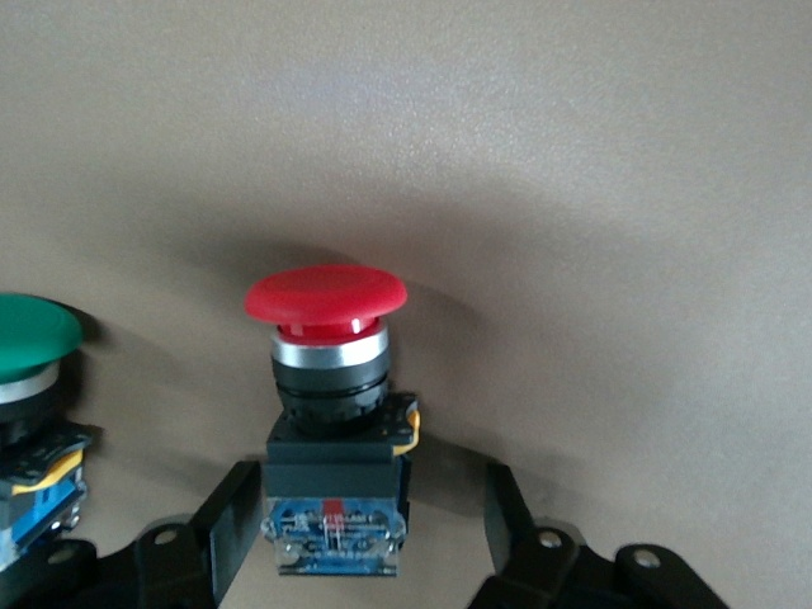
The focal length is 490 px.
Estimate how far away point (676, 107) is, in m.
0.124
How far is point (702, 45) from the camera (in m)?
0.120
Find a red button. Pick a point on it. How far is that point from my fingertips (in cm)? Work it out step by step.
Where the fingertips would meet: pixel (376, 485), depth: about 16.4 cm
Red button: pixel (326, 294), depth: about 11.2 cm
Ahead = object depth - fingertip depth = 11.2 - 16.4 = -5.2 cm
Right of the fingertips: about -0.8 cm
Down from the fingertips: about -6.2 cm
Total distance = sqrt(ahead^2 + right^2 + down^2) = sqrt((-5.2)^2 + (-0.8)^2 + (-6.2)^2) = 8.1 cm
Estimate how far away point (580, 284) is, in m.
0.136
